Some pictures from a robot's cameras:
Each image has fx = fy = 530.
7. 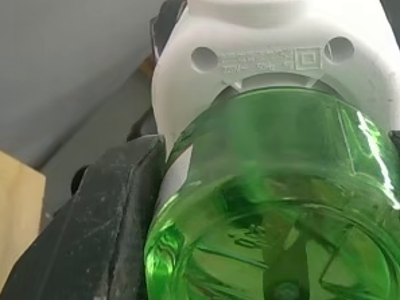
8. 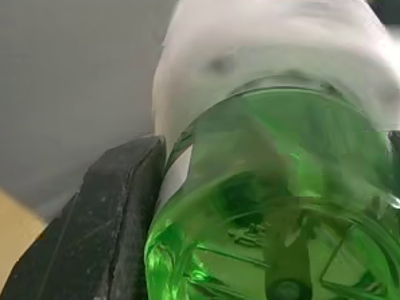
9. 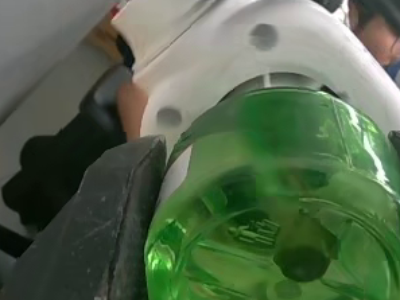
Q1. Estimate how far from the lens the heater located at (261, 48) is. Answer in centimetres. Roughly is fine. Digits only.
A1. 13

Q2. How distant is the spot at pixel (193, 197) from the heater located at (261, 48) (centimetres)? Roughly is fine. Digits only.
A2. 6

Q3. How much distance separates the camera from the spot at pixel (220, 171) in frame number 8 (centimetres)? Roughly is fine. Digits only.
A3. 7

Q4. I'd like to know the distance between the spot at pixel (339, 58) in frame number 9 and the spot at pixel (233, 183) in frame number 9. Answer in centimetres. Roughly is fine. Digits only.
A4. 7

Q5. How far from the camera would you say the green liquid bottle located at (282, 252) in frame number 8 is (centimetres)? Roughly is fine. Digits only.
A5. 8

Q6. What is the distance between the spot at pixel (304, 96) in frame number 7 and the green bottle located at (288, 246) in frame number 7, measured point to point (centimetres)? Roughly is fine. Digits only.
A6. 3

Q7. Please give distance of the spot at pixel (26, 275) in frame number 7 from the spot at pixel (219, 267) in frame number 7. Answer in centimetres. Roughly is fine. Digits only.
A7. 3

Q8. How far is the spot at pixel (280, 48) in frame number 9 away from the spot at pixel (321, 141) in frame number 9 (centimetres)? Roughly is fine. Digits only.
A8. 5

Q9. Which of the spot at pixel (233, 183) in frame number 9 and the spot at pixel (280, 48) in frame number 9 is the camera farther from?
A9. spot at pixel (280, 48) in frame number 9

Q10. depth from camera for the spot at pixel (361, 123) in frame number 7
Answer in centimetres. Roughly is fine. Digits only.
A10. 9

